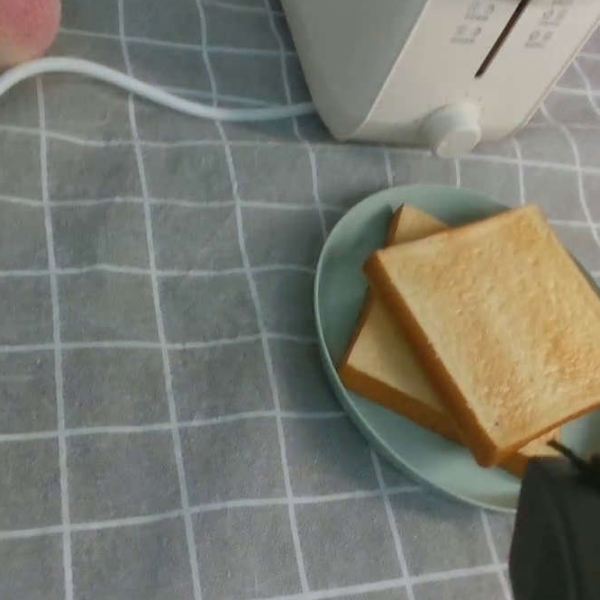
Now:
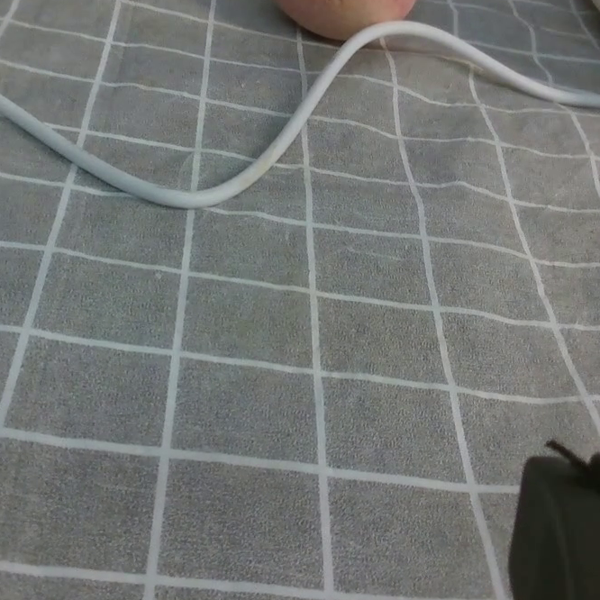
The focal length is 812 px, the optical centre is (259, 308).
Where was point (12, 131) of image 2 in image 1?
out of view
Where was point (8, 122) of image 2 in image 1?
out of view
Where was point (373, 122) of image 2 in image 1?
[16, 190]
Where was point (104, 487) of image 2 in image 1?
out of view
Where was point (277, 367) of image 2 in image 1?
out of view
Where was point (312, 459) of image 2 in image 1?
out of view
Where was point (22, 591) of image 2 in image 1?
out of view
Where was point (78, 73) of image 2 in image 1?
out of view
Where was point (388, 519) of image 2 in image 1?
out of view
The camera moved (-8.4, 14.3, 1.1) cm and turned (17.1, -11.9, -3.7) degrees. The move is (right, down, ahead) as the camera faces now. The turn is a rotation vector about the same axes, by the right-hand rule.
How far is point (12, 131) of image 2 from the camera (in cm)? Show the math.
In image 1: out of view, so can't triangulate
Depth ≈ 30.5 cm
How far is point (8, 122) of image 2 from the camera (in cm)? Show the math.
In image 1: out of view, so can't triangulate
Depth ≈ 30.7 cm
